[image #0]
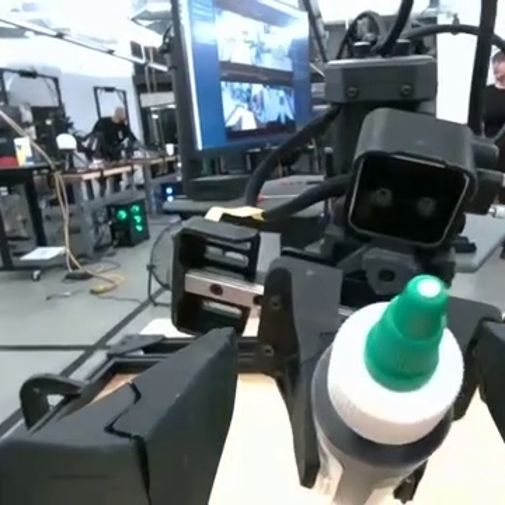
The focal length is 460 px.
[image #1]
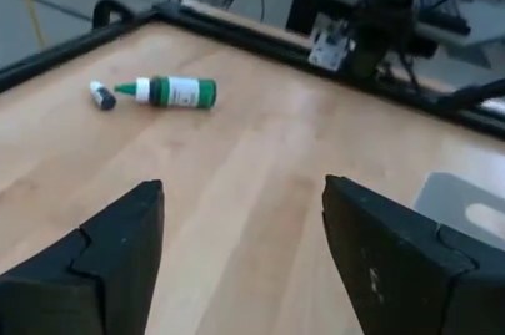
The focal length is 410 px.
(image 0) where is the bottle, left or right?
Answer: right
